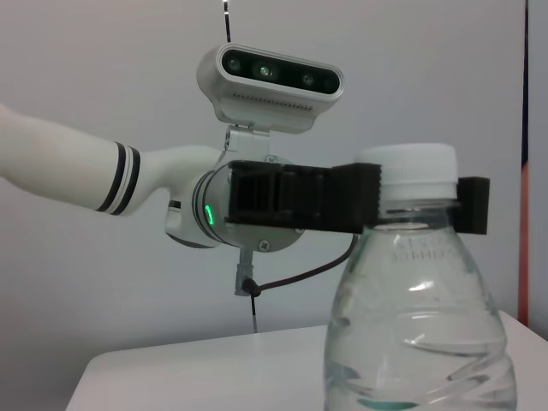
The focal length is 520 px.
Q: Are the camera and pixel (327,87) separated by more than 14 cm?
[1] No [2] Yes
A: 2
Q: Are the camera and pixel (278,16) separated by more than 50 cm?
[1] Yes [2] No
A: 1
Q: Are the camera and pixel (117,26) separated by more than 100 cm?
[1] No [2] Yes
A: 1
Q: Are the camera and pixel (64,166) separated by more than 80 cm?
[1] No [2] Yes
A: 1
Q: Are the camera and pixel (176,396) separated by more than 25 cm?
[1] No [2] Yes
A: 2
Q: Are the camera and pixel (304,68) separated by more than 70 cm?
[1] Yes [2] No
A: 2
